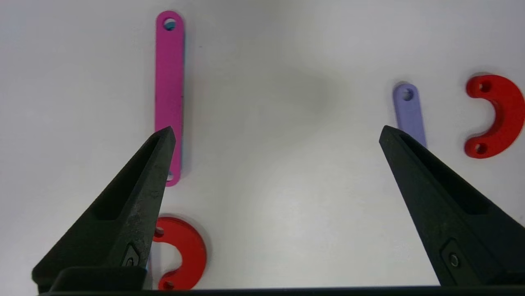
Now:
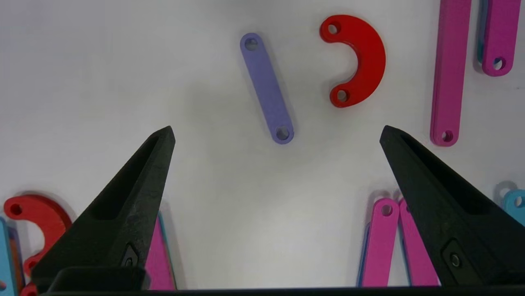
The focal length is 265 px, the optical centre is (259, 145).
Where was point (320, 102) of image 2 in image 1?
[455, 152]
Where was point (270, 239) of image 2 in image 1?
[390, 270]
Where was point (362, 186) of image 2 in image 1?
hidden
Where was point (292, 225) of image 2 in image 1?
[412, 259]
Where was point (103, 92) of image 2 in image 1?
[253, 126]
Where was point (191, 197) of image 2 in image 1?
[324, 230]
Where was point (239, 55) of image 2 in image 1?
[388, 102]
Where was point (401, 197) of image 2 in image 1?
hidden
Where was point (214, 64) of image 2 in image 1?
[364, 109]
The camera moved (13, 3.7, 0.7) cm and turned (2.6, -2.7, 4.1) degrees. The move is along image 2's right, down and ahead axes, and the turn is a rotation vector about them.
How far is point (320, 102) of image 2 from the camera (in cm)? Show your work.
Same point in image 1: (455, 152)
Lens distortion: small
Corrected for the turn = (455, 152) rotated by (-2.6, 2.7, -4.1) degrees = (476, 149)
Parallax in x = 476 − 320 = 156 px
Pixels from centre = 476 − 259 = 217 px
Depth = (focal length × move right − pixels from centre × move ahead) / parallax = (265 × 13 − 217 × 0.7) / 156 = (3445 − 151.9) / 156 = 3293.1 / 156 = 21.1 cm
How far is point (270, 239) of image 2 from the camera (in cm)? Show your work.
Same point in image 1: (390, 270)
Lens distortion: small
Corrected for the turn = (390, 270) rotated by (-2.6, 2.7, -4.1) degrees = (419, 278)
Parallax in x = 419 − 270 = 149 px
Pixels from centre = 419 − 259 = 160 px
Depth = (focal length × move right − pixels from centre × move ahead) / parallax = (265 × 13 − 160 × 0.7) / 149 = (3445 − 112) / 149 = 3333 / 149 = 22.4 cm
